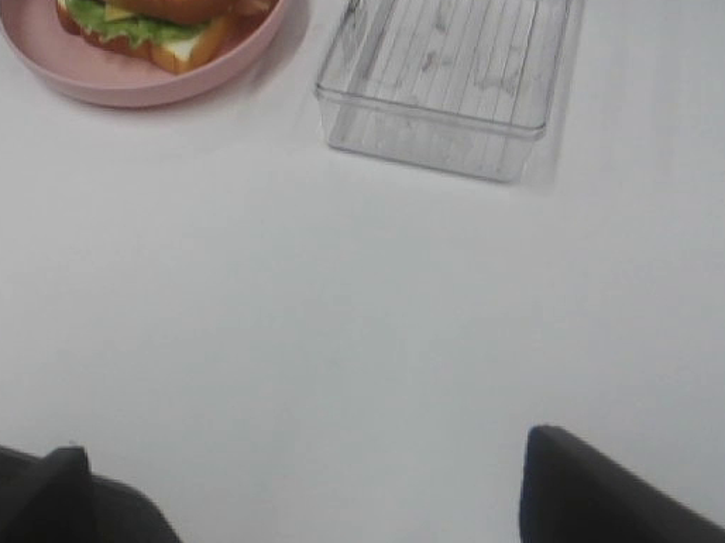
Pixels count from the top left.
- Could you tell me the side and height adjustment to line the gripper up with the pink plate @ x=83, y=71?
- left 0.135 meters; up 0.047 meters
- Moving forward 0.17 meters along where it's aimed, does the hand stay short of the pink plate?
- yep
